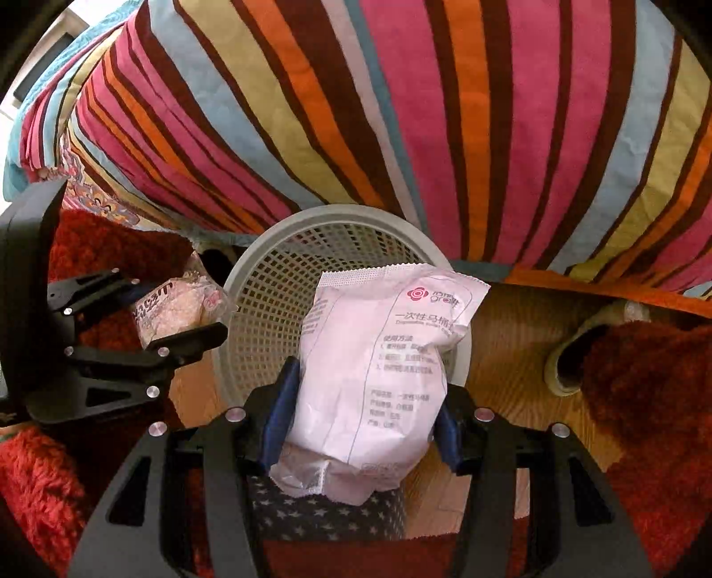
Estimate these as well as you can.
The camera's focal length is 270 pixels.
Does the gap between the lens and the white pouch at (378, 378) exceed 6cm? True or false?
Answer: true
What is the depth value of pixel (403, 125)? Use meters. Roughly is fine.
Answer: 0.12m
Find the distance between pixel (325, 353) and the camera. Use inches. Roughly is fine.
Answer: 4in
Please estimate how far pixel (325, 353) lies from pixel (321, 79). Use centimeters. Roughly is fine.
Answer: 12cm
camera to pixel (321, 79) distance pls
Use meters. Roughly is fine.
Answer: 0.10m
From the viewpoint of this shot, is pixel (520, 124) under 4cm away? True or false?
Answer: false
